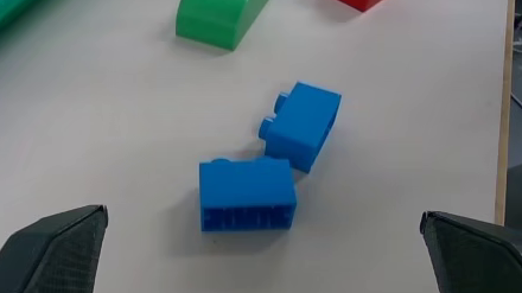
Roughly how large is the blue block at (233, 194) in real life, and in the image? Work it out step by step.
Actual span: about 3.1 cm
Edges: (201, 195), (294, 193)
Span in the image = sqrt((294 - 201)^2 + (195 - 193)^2) = 93 px
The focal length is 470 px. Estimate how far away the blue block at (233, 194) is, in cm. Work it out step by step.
Depth = focal length * actual span / span in the image = 470 * 3.1 / 93 = 15.7 cm
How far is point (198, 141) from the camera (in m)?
0.189
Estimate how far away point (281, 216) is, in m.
0.162
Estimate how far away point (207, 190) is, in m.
0.157
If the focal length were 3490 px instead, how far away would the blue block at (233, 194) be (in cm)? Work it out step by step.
Depth = focal length * actual span / span in the image = 3490 * 3.1 / 93 = 116.3 cm
